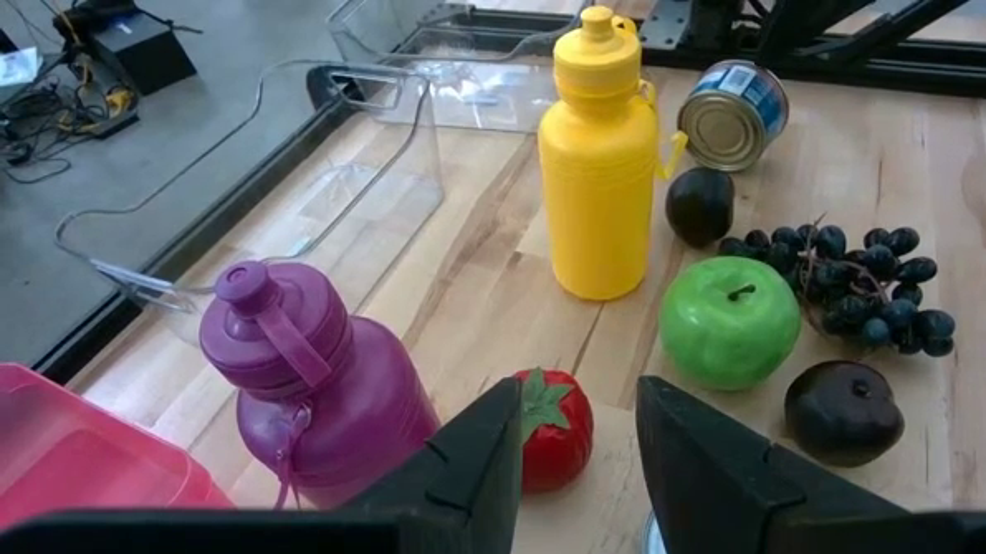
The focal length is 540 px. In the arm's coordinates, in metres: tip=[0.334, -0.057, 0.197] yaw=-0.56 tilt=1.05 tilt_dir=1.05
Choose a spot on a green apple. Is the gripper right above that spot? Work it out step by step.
Green apple: at (727, 323)
Spot straight below the gripper: below the image
Gap right in the image ≈ 0.085 m
Gap up in the image ≈ 0.128 m
Image right, in the arm's axes = (cos(yaw), sin(yaw)) = (cos(-0.56), sin(-0.56)) = (0.847, -0.531)
Image up, in the arm's axes = (-sin(yaw), cos(yaw)) = (0.531, 0.847)
Move = gap right · image right + gap up · image up = 0.085 · (0.847, -0.531) + 0.128 · (0.531, 0.847) = (0.140, 0.063) m
New position = tip + move = (0.334, -0.057) + (0.140, 0.063) = (0.474, 0.006) m
Distance to move = √(0.140² + 0.063²) = 0.154 m
Lined up (within 0.02 m)? 0.154 ≥ 0.02, so no
